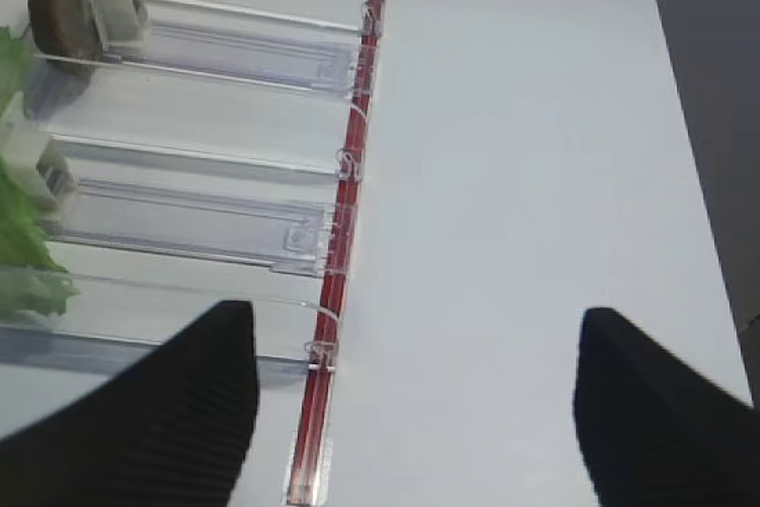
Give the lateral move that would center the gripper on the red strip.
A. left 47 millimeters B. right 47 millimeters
A
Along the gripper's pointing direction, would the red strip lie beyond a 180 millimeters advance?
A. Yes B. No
B
